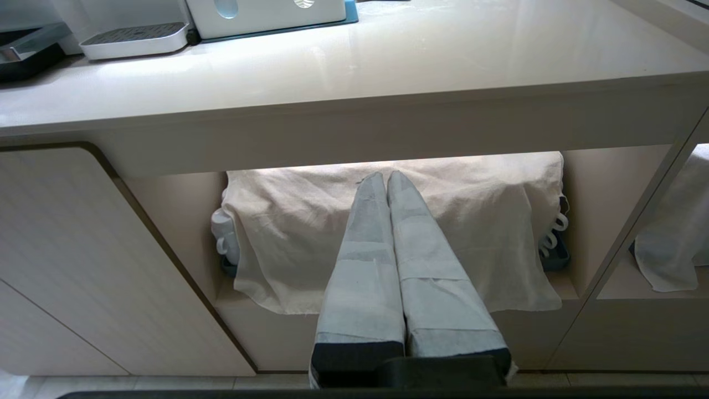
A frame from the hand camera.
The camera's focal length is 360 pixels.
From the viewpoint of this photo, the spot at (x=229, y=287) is 86.1 cm away.
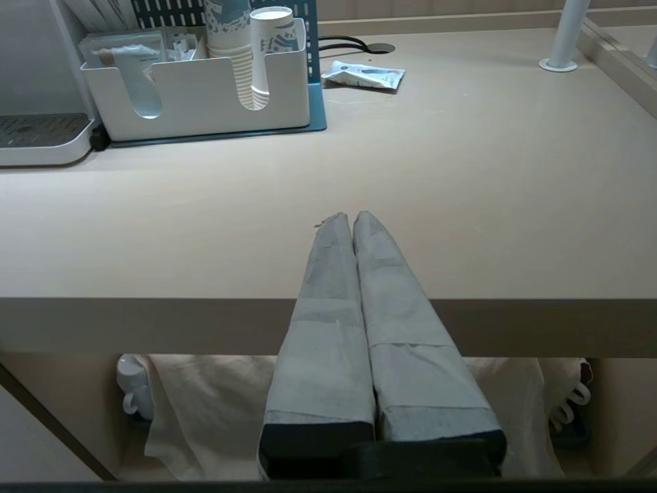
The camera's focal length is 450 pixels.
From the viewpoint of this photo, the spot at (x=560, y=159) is 54.3 cm away.
